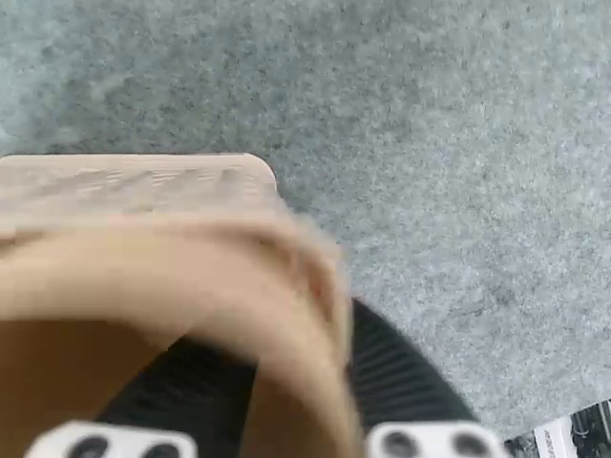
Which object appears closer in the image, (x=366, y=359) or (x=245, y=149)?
(x=366, y=359)

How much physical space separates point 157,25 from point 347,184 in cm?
12.6

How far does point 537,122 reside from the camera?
255mm

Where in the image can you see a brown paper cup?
(172, 278)

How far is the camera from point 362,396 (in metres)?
0.09

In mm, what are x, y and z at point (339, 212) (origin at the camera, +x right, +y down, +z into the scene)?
(21, -8, 245)

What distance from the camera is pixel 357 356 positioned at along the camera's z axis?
10.3 centimetres

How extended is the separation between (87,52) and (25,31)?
29 millimetres

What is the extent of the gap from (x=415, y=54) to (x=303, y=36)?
0.204 ft

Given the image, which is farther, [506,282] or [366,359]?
[506,282]

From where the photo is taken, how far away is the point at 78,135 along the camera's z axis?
0.22m

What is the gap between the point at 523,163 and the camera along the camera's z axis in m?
0.26

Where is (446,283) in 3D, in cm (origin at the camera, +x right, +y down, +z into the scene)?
(8.7, 3.5, 26.3)

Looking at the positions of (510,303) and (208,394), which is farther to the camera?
(510,303)

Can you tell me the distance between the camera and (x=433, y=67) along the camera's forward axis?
239 millimetres

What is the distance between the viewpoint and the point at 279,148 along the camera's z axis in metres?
0.23

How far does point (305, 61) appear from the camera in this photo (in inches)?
8.94

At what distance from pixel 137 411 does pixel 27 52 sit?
0.656 ft
